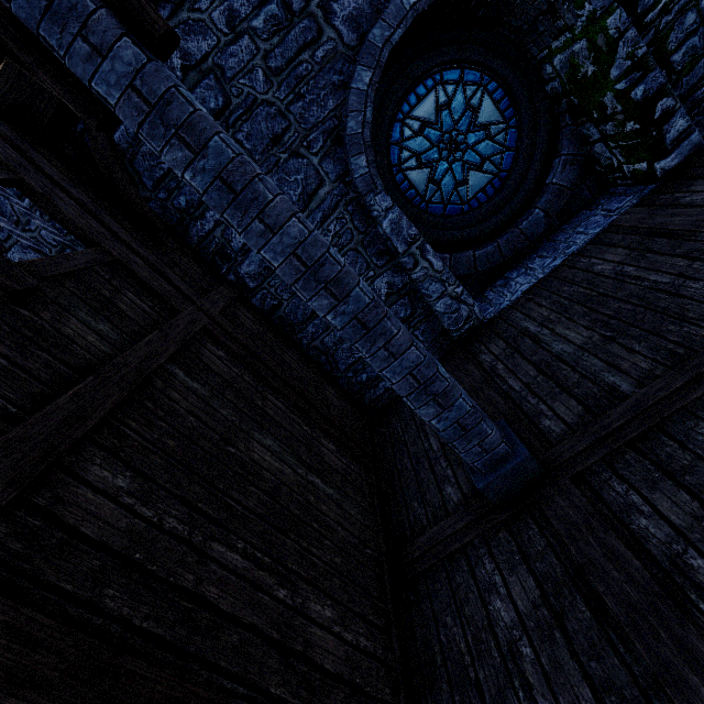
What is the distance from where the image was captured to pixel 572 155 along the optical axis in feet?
17.8

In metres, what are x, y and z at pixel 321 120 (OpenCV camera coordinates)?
(-0.38, -2.89, 4.39)

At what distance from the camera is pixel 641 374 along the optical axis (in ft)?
10.2

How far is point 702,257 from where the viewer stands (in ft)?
11.6

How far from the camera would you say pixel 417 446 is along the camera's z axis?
462 centimetres

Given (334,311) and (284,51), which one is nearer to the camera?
(334,311)

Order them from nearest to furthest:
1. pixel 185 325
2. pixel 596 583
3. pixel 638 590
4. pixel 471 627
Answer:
1. pixel 638 590
2. pixel 596 583
3. pixel 471 627
4. pixel 185 325

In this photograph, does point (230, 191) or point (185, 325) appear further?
point (185, 325)

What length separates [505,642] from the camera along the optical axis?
2465 mm

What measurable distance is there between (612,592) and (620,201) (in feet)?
17.3

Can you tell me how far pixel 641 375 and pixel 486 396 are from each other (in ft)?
5.04

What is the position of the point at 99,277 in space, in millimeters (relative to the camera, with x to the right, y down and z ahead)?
(-2126, -625, 2965)

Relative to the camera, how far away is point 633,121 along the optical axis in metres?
4.41

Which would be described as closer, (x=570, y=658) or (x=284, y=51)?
(x=570, y=658)

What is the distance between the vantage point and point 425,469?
4.22 metres

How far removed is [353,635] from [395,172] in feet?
19.3

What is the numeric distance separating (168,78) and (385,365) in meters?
2.18

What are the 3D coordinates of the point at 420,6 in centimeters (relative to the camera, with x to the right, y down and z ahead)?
(77, -386, 393)

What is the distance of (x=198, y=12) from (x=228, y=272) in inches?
114

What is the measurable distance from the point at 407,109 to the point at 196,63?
2.95m

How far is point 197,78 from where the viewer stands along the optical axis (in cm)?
419

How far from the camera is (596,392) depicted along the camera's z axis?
3307 millimetres

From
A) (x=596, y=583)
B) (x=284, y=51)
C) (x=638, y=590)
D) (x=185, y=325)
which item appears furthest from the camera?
(x=284, y=51)
